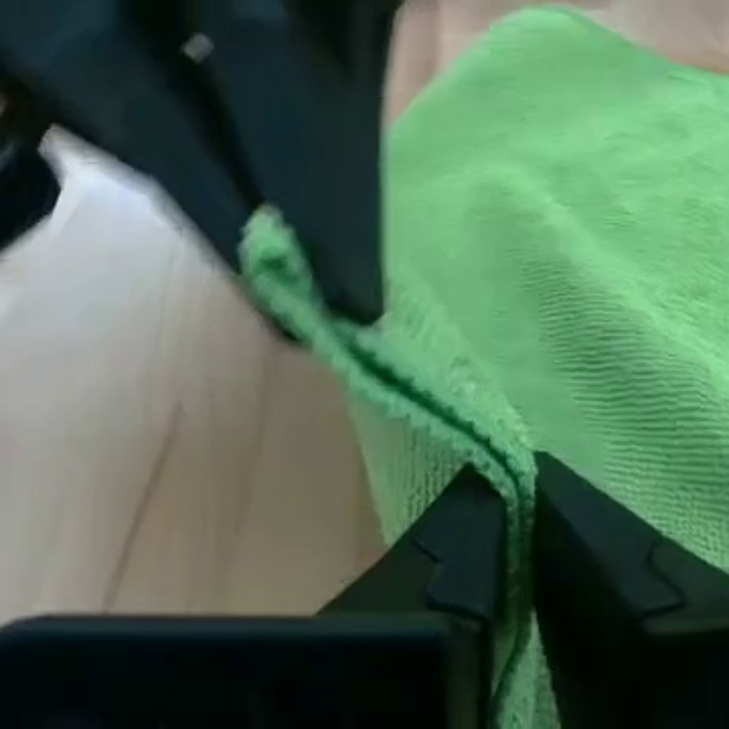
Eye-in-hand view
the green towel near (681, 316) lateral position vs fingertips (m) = right: 0.054
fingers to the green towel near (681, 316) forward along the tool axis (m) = 0.076
